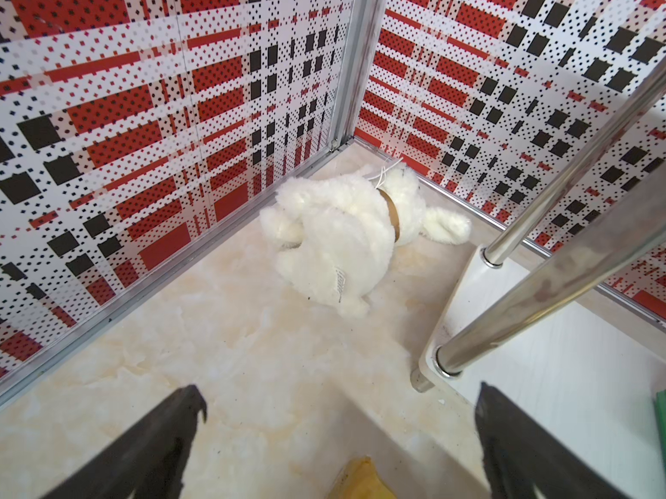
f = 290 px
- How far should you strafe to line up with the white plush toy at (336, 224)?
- right by 0.4 cm
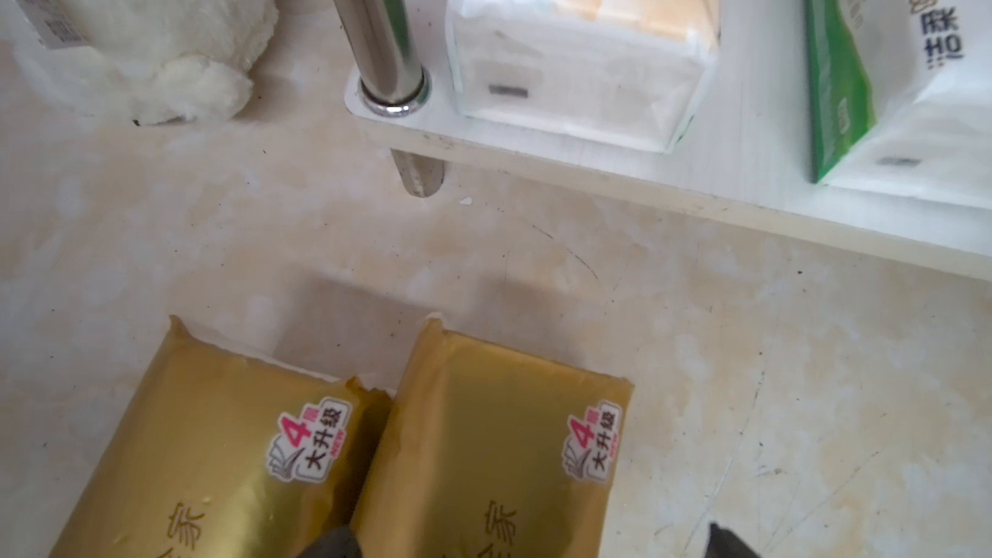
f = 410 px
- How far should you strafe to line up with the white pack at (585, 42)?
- right by 2.0 cm
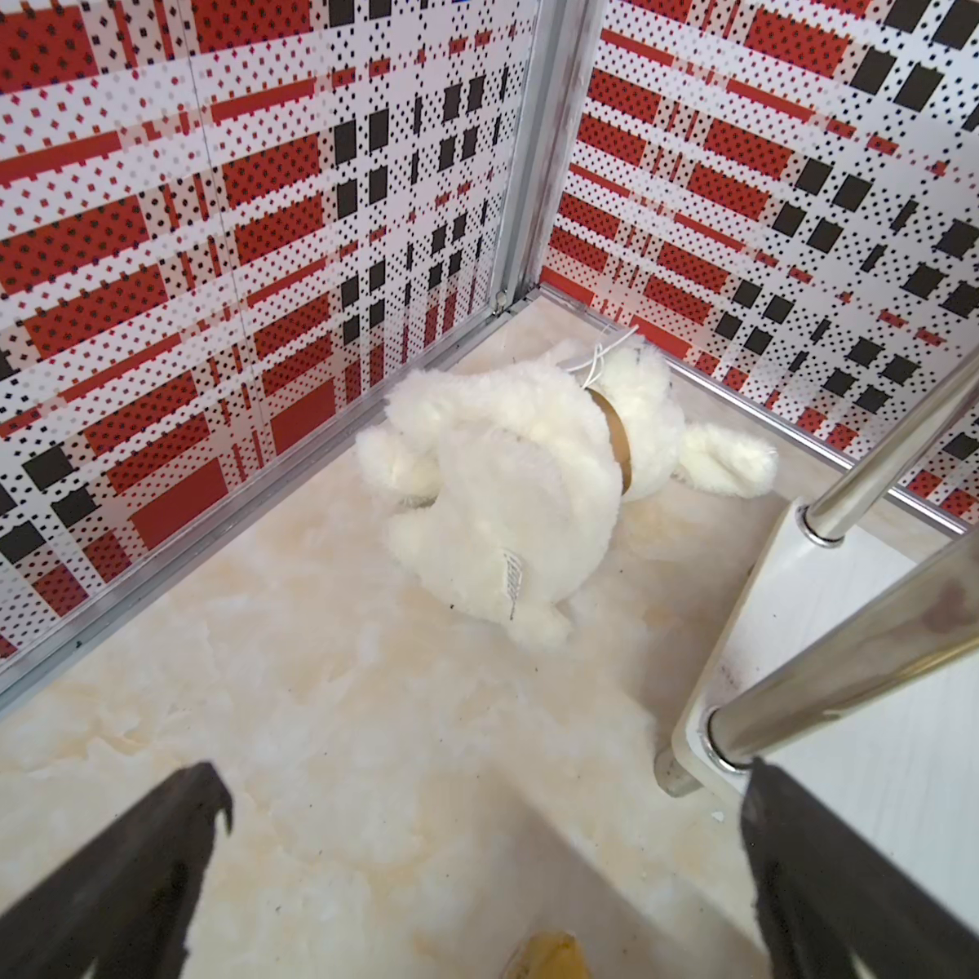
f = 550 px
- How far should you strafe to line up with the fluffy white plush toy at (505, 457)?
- right by 1.7 cm
